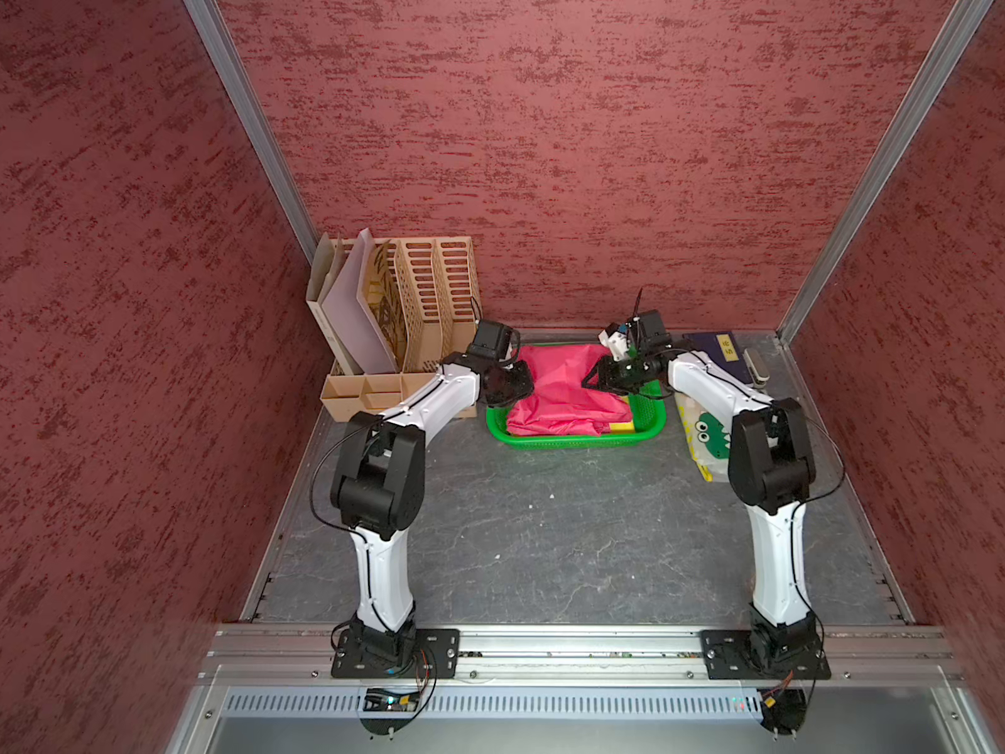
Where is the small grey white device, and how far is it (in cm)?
(754, 357), 113.3 cm
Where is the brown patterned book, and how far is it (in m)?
(382, 293), 1.027 m
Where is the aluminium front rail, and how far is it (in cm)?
(919, 656), 76.9 cm
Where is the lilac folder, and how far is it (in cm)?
(343, 307), 94.7 cm
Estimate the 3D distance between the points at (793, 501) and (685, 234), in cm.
64.9
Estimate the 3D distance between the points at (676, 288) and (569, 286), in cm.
27.5
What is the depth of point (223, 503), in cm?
78.5
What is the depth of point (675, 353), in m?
0.749
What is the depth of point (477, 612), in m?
0.800
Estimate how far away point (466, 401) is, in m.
0.683
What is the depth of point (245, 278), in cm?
84.0
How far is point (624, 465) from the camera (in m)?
0.985
